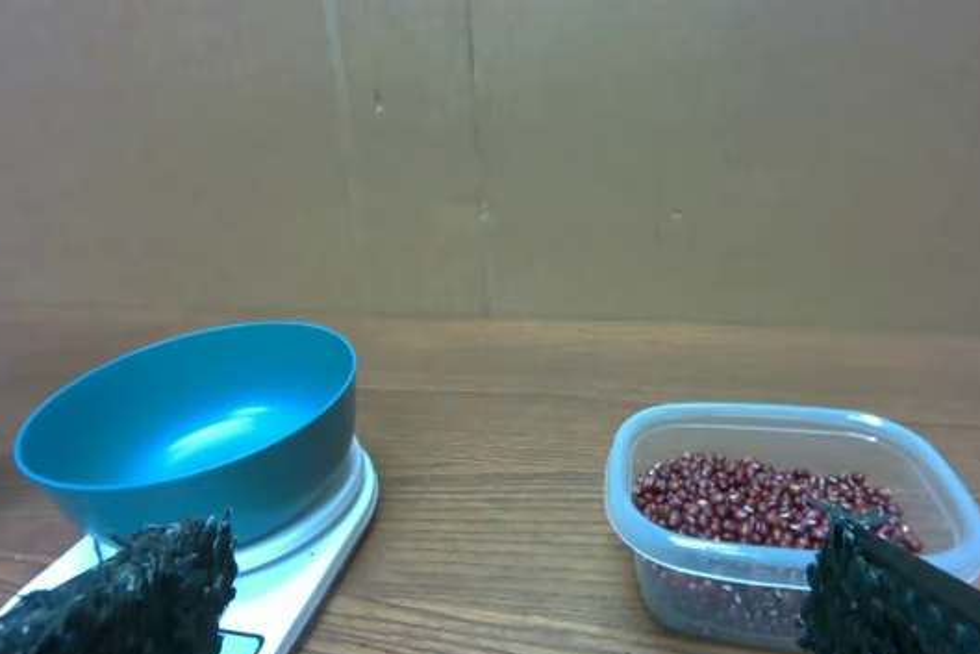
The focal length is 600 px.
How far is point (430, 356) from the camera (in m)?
0.58
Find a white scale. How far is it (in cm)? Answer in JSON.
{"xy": [288, 564], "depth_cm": 31.6}
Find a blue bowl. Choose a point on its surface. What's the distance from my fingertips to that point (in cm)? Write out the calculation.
Where the fingertips would meet: pixel (527, 551), depth: about 9.5 cm
Blue bowl: pixel (202, 428), depth: about 39.0 cm
Forward = object depth - fingertip depth = 39.0 - 9.5 = 29.5 cm
Right of the fingertips: about -21.3 cm
Down from the fingertips: about 3.0 cm
Total distance = sqrt(forward^2 + right^2 + down^2) = sqrt(29.5^2 + (-21.3)^2 + 3.0^2) = 36.5 cm
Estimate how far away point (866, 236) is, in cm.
55.7
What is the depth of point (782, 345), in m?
0.56
